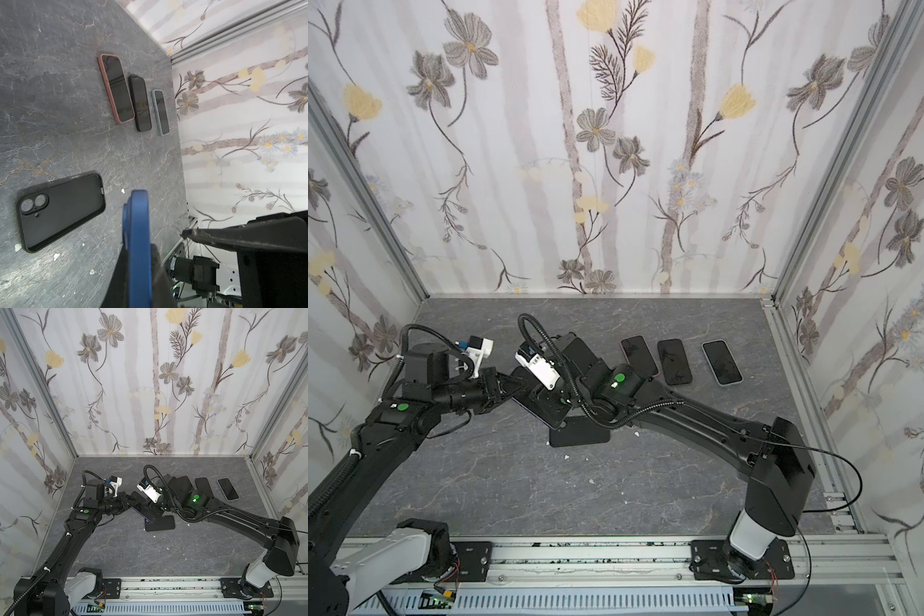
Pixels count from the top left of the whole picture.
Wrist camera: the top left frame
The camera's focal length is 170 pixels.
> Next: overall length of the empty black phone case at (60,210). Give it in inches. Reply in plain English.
Lengthwise, the empty black phone case at (60,210) comes in at around 6.0 inches.
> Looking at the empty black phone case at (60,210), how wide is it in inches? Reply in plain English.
The empty black phone case at (60,210) is roughly 3.1 inches across.
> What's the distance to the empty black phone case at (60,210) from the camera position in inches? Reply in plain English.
The camera is separated from the empty black phone case at (60,210) by 10.8 inches.
